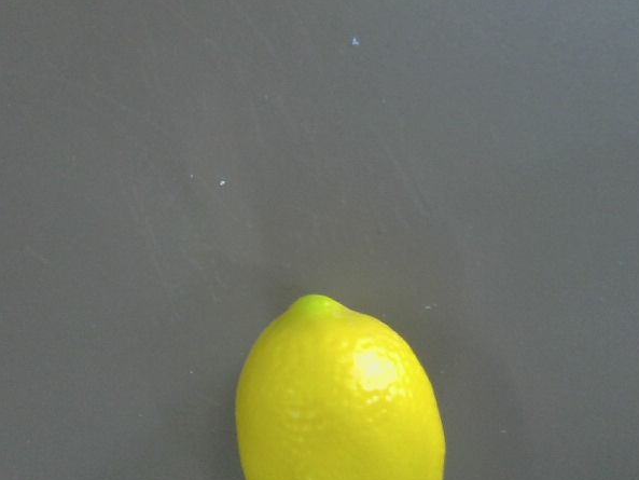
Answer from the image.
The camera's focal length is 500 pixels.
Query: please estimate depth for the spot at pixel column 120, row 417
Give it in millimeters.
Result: 190
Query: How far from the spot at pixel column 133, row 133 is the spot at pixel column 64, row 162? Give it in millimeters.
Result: 28
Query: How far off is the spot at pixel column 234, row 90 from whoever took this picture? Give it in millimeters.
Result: 188
